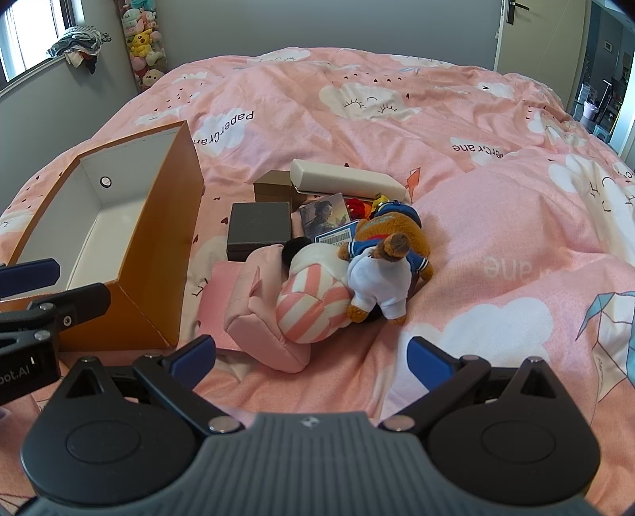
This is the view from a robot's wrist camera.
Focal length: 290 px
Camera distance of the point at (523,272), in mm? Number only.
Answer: 196
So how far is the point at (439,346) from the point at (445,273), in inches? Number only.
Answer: 2.3
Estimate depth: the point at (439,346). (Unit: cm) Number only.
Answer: 19.7
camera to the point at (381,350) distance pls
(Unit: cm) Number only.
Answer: 23.7
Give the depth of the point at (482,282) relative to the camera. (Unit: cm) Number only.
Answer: 20.2
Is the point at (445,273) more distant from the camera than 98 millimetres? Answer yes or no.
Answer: Yes.
